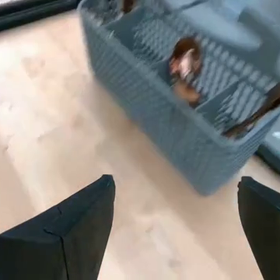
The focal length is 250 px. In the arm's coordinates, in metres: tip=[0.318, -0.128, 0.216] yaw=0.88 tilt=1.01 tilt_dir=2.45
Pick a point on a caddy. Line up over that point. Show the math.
Caddy: at (198, 123)
Going straight down, the gripper lands at: (163, 276)
Error right in the picture ~ 0.038 m
Error up in the picture ~ 0.130 m
Picture right, in the arm's axes = (cos(yaw), sin(yaw)) = (cos(0.88), sin(0.88)) = (0.637, 0.771)
Picture up, in the arm's axes = (-sin(yaw), cos(yaw)) = (-0.771, 0.637)
Move = error right * picture right + error up * picture up = 0.038 * (0.637, 0.771) + 0.130 * (-0.771, 0.637) = (-0.076, 0.112) m
New position = tip + move = (0.318, -0.128) + (-0.076, 0.112) = (0.242, -0.016) m
Distance to move = sqrt((-0.076)**2 + 0.112**2) = 0.135 m
Lined up before the move (within 0.02 m)? 0.135 >= 0.02, so no
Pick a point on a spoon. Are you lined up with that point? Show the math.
Spoon: at (184, 63)
Going straight down, the gripper lands at: (163, 276)
Error right in the picture ~ 0.027 m
Error up in the picture ~ 0.229 m
Picture right, in the arm's axes = (cos(yaw), sin(yaw)) = (cos(0.88), sin(0.88)) = (0.637, 0.771)
Picture up, in the arm's axes = (-sin(yaw), cos(yaw)) = (-0.771, 0.637)
Move = error right * picture right + error up * picture up = 0.027 * (0.637, 0.771) + 0.229 * (-0.771, 0.637) = (-0.159, 0.167) m
New position = tip + move = (0.318, -0.128) + (-0.159, 0.167) = (0.159, 0.039) m
Distance to move = sqrt((-0.159)**2 + 0.167**2) = 0.231 m
Lined up (within 0.02 m)? 0.231 >= 0.02, so no
